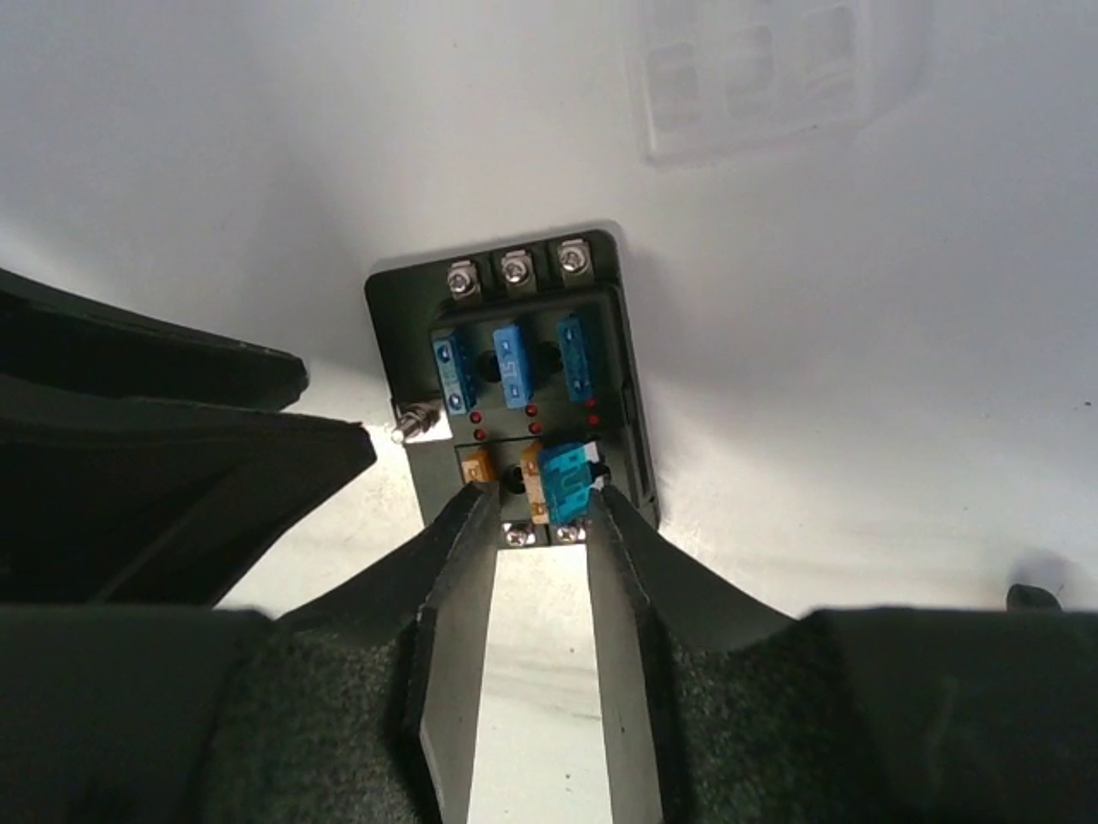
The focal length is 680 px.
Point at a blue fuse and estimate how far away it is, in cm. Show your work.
Pixel: (512, 359)
Endpoints: (506, 327), (521, 408)
Size in pixels = √((521 - 506)² + (408 - 327)²) = 82 px
True size ≈ 2.0 cm
Distance from the camera = focal length · true size / size in pixels = 680 · 2.0 / 82 = 16.6 cm
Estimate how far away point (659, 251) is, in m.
0.170
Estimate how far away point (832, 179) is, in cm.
15.6
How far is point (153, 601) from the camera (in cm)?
14.9
